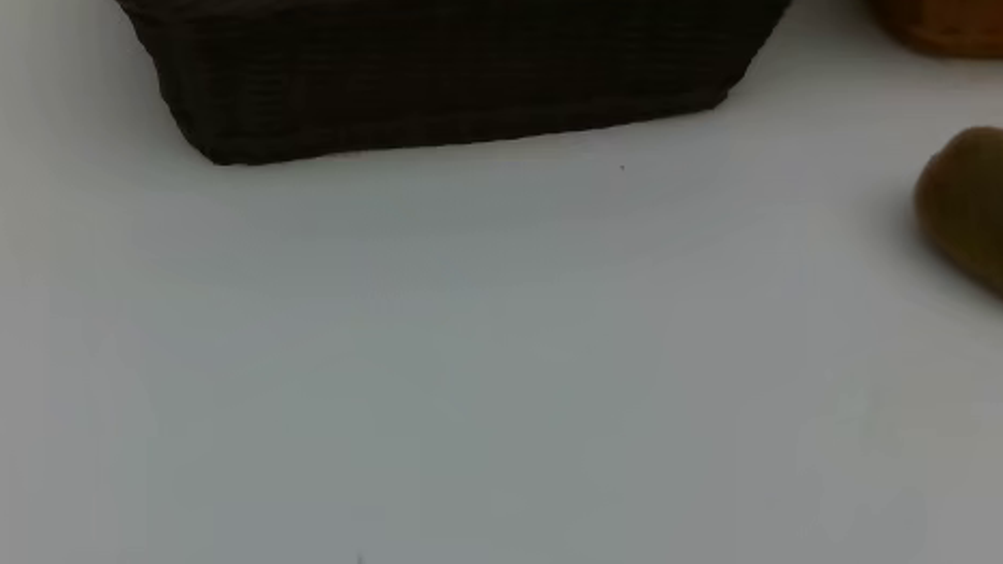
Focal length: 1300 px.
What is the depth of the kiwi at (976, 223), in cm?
50.3
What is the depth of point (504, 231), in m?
0.529
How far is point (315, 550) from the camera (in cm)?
43.2
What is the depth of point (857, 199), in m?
0.550
